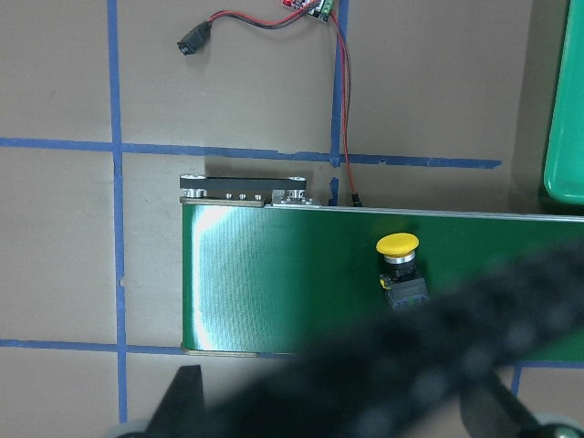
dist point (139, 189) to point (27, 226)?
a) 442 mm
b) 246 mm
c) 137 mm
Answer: c)
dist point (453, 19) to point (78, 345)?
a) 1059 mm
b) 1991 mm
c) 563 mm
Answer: c)
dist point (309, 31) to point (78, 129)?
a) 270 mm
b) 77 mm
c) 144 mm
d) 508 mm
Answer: a)
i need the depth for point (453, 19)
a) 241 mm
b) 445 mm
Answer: b)
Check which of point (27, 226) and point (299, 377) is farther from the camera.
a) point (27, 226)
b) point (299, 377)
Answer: a)
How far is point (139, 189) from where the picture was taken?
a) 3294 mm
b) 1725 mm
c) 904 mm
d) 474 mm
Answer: d)
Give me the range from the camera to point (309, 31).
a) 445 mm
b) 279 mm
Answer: a)
